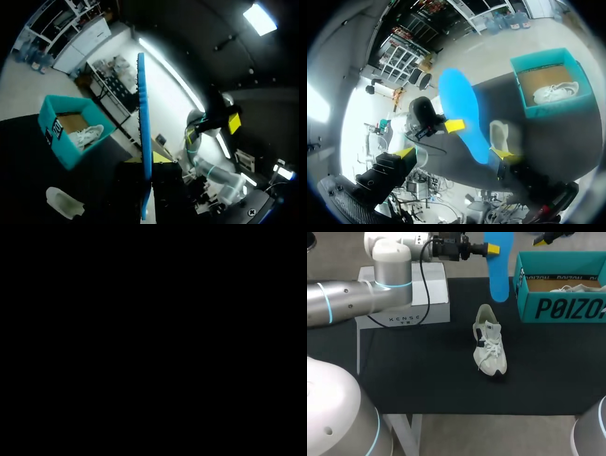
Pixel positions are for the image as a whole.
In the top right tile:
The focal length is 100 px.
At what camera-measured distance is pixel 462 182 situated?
546 millimetres

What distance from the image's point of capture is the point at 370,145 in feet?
8.973

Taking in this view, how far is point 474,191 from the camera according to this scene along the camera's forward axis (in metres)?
1.112

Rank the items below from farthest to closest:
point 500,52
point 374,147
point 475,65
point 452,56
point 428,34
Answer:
point 428,34 > point 374,147 > point 452,56 > point 475,65 > point 500,52

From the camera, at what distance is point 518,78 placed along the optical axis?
500mm

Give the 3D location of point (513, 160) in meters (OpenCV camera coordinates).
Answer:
(0.049, 0.041, 0.068)

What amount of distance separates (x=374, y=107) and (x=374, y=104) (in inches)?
6.79

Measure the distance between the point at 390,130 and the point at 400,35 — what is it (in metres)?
2.895

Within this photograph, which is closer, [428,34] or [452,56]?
[452,56]

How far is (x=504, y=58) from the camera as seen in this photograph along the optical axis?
1.458m

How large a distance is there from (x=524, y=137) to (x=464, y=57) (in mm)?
2291

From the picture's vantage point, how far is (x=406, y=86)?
14.390 ft

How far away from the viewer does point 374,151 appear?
280.3 cm

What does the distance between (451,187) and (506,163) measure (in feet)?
5.987

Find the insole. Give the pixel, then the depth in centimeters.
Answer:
[463, 112], 20.2 centimeters

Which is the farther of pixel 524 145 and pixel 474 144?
pixel 524 145

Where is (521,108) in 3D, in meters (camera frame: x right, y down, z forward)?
(0.352, -0.020, 0.465)

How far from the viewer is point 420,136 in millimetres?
232
